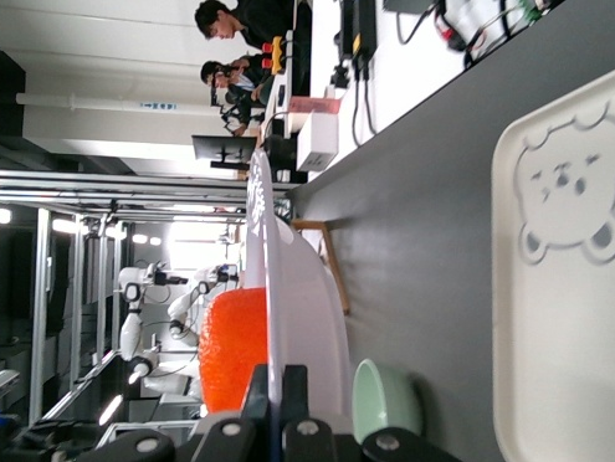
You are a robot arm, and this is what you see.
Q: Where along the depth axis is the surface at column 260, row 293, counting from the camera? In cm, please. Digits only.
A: 21.5
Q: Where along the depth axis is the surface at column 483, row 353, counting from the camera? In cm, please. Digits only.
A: 43.8
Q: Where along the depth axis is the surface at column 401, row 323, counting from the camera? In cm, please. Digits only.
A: 63.9
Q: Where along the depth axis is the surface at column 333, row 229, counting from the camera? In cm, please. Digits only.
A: 105.0
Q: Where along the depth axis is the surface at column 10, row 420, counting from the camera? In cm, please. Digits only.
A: 71.5
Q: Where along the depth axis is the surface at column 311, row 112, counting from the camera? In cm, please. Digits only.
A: 112.6
